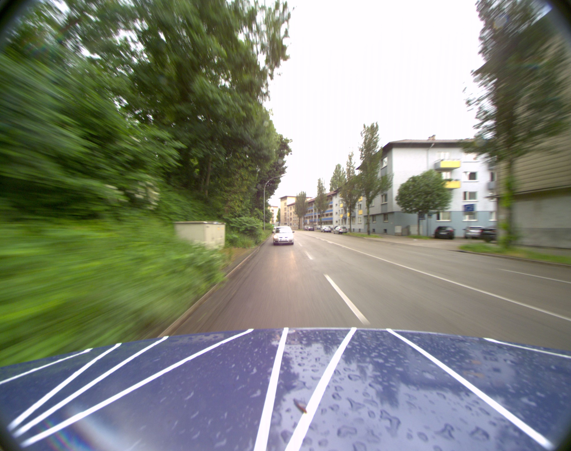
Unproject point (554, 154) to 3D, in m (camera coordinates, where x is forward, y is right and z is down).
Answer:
(11.19, 14.95, -4.08)

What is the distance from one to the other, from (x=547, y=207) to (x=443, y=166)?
17.8 m

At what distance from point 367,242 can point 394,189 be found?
14.6m

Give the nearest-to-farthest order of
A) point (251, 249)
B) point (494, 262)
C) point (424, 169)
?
point (494, 262)
point (251, 249)
point (424, 169)

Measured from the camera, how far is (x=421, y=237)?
21.4 metres

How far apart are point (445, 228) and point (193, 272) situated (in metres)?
26.0

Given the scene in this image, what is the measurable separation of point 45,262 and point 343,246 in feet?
43.0

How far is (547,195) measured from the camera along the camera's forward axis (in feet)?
37.7

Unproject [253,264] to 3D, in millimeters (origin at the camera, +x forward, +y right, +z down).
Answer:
(9002, -1506, 1638)

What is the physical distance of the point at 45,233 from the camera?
15.2 feet

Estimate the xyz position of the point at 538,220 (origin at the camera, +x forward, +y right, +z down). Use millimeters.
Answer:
(11944, 14990, -424)

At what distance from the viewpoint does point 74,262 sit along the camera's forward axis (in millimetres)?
3415

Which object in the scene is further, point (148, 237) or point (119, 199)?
point (119, 199)

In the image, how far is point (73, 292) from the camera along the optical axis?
7.48 ft

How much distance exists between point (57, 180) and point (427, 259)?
1246 centimetres

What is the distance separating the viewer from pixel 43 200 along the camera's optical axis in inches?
188

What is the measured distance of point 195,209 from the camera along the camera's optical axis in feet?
48.2

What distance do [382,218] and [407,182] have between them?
29.0 feet

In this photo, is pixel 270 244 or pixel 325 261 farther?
pixel 270 244

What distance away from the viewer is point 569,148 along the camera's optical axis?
10620 mm

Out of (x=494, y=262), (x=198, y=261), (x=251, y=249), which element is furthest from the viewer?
(x=251, y=249)

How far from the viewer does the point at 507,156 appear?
10110mm

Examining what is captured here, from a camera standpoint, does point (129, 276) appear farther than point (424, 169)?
No
